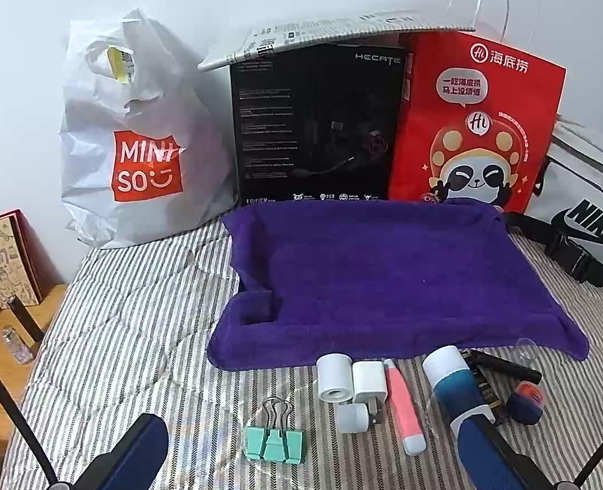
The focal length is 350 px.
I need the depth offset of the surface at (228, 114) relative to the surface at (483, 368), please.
15.1 centimetres
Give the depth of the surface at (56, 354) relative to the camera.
29.8 centimetres
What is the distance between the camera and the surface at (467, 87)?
37.4 centimetres
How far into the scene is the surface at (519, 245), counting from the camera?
44.5 centimetres
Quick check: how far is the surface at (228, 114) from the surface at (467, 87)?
30.5 centimetres
